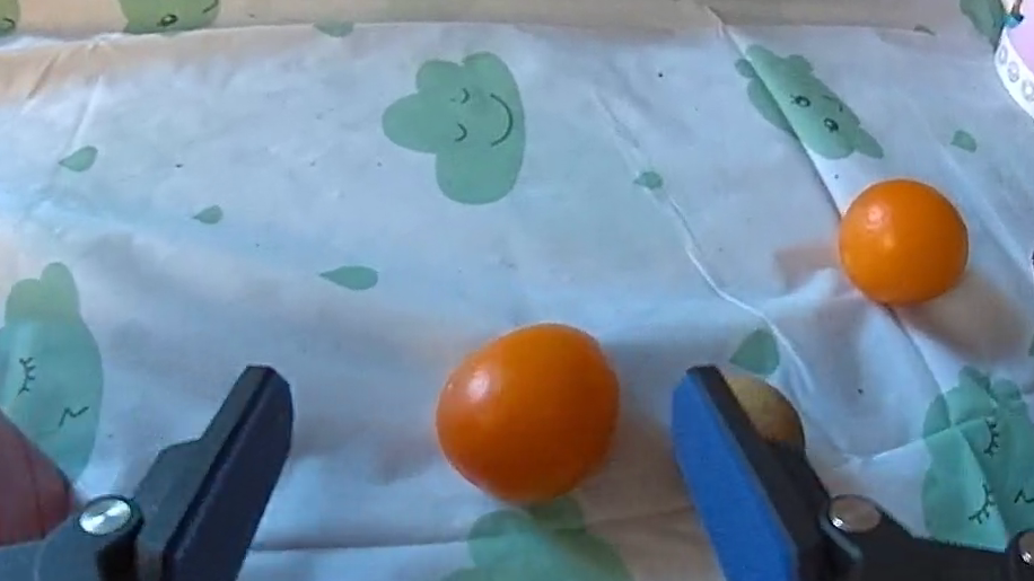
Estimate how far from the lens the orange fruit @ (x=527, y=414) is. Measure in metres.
0.120 metres
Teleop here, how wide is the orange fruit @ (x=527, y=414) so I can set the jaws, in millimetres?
36 millimetres
